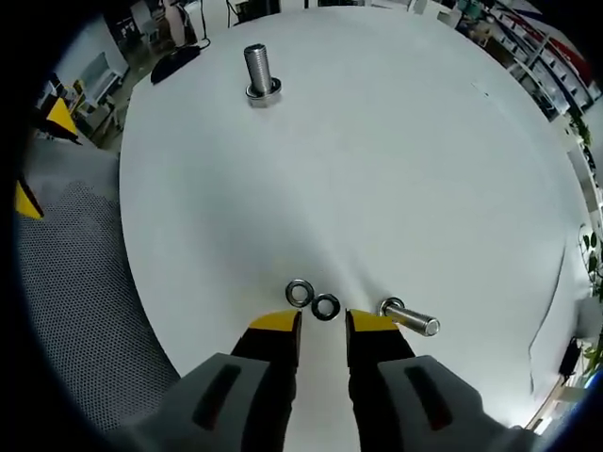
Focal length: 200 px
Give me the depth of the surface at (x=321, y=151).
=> About 16.1 cm.
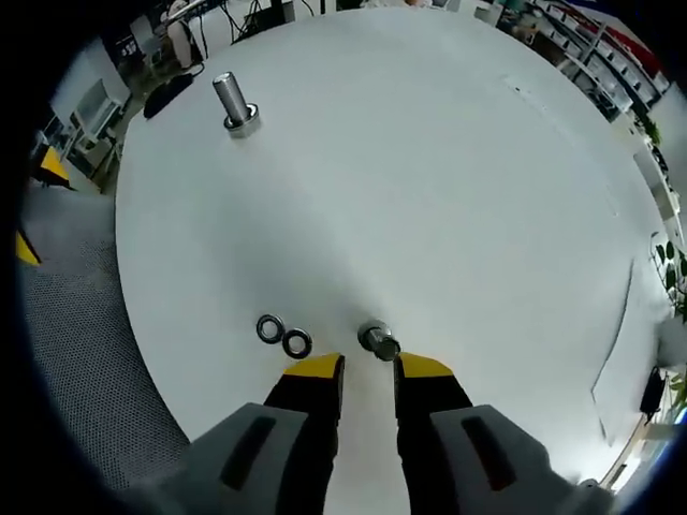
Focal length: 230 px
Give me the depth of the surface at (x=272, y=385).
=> About 12.4 cm.
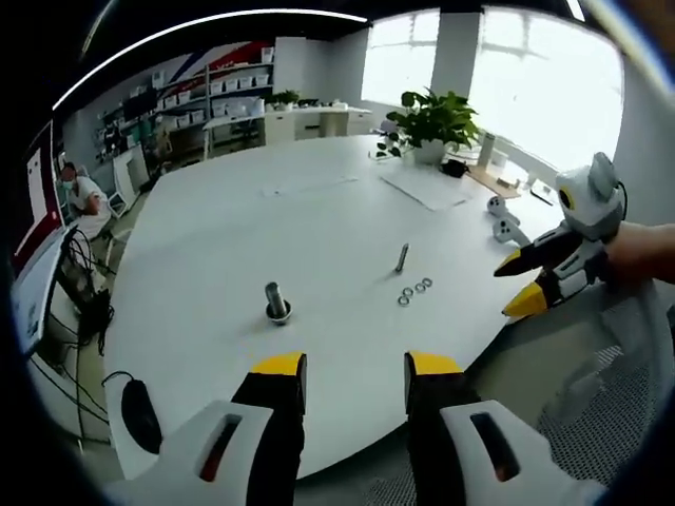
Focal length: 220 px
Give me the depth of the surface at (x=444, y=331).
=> About 29.9 cm.
